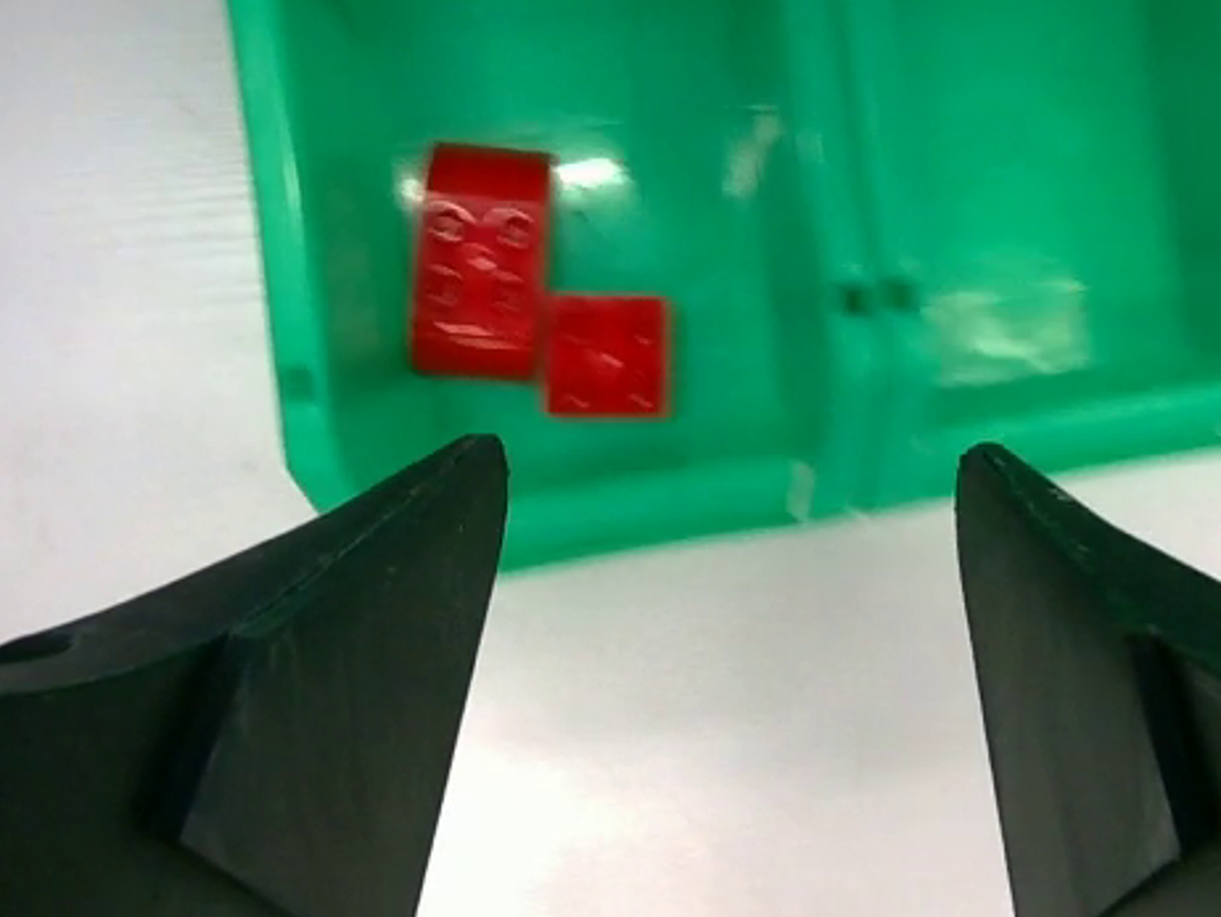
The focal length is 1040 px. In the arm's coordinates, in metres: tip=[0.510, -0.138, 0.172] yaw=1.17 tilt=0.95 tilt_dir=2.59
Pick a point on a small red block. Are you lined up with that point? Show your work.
Small red block: pixel (609, 342)
Going straight down, the gripper lands at: (645, 433)
Error right in the picture: about -0.011 m
Error up in the picture: about 0.024 m
Picture right, in the arm's axes = (cos(yaw), sin(yaw)) = (cos(1.17), sin(1.17)) = (0.390, 0.921)
Picture up, in the arm's axes = (-sin(yaw), cos(yaw)) = (-0.921, 0.390)
Move = error right * picture right + error up * picture up = -0.011 * (0.390, 0.921) + 0.024 * (-0.921, 0.390) = (-0.026, -0.001) m
Goal = tip + move = (0.510, -0.138) + (-0.026, -0.001) = (0.484, -0.139) m
Length of the move = sqrt((-0.026)^2 + (-0.001)^2) = 0.026 m
Lined up (within 0.02 m)? 0.026 >= 0.02, so no
